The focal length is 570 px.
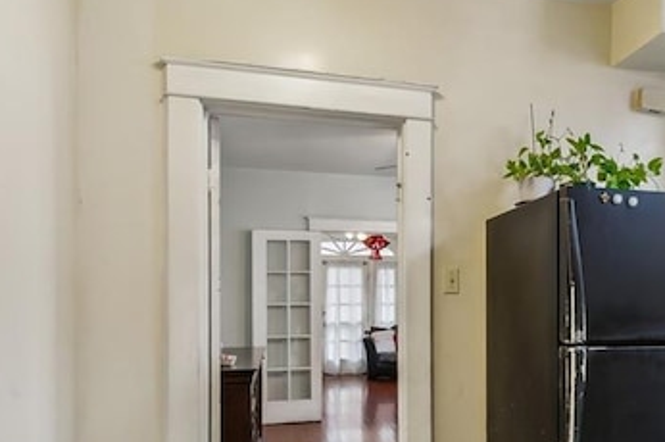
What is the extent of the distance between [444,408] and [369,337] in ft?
21.0

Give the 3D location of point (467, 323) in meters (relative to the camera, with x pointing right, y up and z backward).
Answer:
(0.60, -0.45, -2.42)

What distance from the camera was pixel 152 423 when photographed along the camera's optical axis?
2.25 metres

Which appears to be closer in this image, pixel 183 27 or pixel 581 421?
pixel 581 421

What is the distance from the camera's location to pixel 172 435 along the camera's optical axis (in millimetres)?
2227

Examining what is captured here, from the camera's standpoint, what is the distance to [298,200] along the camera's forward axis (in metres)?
6.36

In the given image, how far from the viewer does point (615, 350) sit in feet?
5.51

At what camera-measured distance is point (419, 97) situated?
249 cm

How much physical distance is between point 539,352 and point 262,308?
432 centimetres

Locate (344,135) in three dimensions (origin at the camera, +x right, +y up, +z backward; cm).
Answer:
(14, 68, -488)

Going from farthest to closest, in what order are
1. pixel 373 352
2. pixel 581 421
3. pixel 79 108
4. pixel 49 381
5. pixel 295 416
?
pixel 373 352 → pixel 295 416 → pixel 79 108 → pixel 49 381 → pixel 581 421

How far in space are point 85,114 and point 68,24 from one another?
305mm

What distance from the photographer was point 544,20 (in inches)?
103

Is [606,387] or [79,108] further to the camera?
[79,108]

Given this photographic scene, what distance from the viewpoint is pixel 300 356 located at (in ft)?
19.2

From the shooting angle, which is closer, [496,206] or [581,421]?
[581,421]

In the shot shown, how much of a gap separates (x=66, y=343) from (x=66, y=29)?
109 cm

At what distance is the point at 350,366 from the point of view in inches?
362

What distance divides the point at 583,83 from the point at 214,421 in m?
2.22

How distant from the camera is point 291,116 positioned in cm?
253

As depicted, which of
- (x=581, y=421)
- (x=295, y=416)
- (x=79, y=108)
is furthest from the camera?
(x=295, y=416)

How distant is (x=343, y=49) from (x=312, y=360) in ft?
13.0

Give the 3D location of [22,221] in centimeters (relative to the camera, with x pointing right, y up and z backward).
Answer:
(-87, -2, -186)
